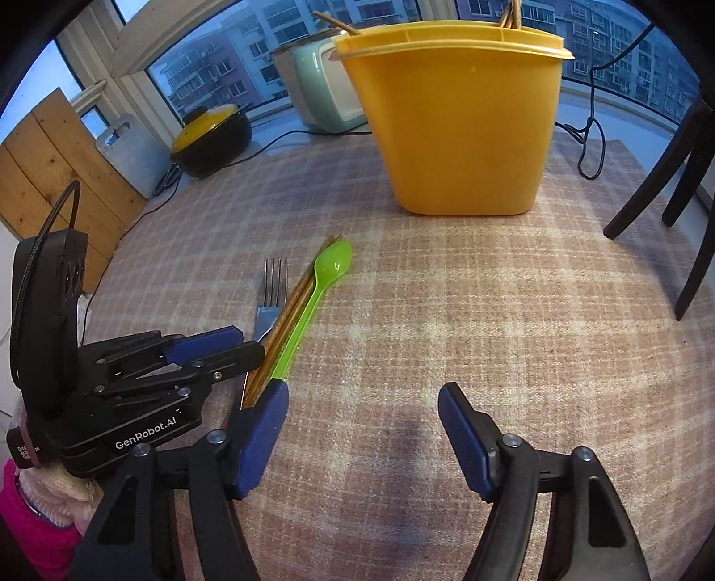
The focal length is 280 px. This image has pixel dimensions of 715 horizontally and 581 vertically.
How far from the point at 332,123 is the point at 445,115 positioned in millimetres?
218

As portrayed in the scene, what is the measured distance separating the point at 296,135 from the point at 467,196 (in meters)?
0.312

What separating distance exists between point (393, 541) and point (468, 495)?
1.85 inches

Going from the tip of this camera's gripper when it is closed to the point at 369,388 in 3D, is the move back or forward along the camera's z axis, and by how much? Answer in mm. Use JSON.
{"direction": "forward", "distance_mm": 24}

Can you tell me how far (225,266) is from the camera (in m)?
0.242

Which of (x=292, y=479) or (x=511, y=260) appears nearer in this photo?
(x=292, y=479)

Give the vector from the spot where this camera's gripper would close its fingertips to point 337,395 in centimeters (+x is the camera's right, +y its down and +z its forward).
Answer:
(-1.4, 1.3, 2.6)

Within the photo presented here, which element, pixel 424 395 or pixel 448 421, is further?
pixel 424 395

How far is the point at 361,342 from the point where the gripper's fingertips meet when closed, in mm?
42

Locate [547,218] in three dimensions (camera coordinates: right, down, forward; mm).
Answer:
(148, -73, 172)

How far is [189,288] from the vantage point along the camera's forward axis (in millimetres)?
245

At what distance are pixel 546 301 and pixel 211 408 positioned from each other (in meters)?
0.243

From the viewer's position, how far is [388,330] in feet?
0.548

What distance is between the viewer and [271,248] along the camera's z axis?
23.3 cm

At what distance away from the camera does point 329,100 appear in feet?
0.804

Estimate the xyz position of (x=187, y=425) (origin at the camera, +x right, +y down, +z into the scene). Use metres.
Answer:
(-0.077, 0.052, 0.098)

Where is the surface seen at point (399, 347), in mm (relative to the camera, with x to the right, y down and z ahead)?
(23, 22, 160)

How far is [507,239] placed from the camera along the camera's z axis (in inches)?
6.83

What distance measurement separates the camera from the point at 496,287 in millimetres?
160

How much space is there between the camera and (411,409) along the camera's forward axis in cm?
14.1

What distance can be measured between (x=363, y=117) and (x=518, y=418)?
14.72 inches

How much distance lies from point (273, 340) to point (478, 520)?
0.557ft

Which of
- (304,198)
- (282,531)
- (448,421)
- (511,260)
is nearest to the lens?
(448,421)

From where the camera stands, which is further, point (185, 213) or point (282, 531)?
point (185, 213)

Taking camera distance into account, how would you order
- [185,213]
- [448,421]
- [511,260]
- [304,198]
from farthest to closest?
[185,213], [304,198], [511,260], [448,421]

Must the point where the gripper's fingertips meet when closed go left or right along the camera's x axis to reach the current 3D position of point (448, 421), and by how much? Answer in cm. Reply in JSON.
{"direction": "right", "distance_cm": 3.4}

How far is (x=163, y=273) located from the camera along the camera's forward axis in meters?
0.279
